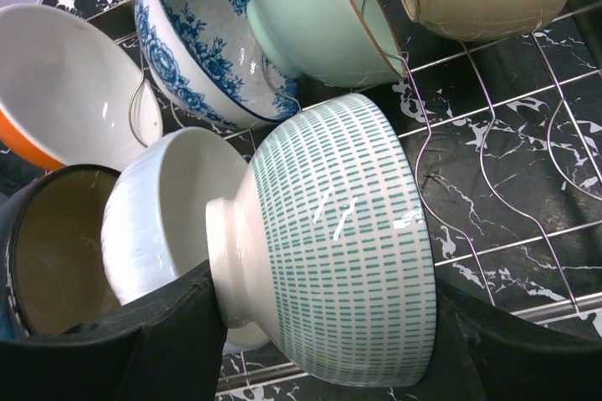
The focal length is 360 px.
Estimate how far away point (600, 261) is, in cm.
23.0
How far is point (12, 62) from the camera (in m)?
0.21
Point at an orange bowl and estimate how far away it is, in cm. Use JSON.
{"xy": [58, 83], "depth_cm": 25.4}
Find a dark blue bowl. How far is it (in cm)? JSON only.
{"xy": [49, 251], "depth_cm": 17.4}
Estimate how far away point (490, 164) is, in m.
0.26
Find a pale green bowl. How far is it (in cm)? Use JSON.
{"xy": [325, 33], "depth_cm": 17.1}
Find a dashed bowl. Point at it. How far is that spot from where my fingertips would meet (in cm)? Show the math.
Where the fingertips would meet: pixel (316, 247), depth ≈ 14.9 cm
Dashed bowl: pixel (342, 242), depth ≈ 9.4 cm
Ahead = object depth - fingertip depth = 9.4 - 14.9 = -5.5 cm
Right of the fingertips ≈ 0.8 cm
Down from the fingertips ≈ -0.8 cm
Distance = √(ahead² + right² + down²) = √((-5.5)² + 0.8² + (-0.8)²) = 5.6 cm
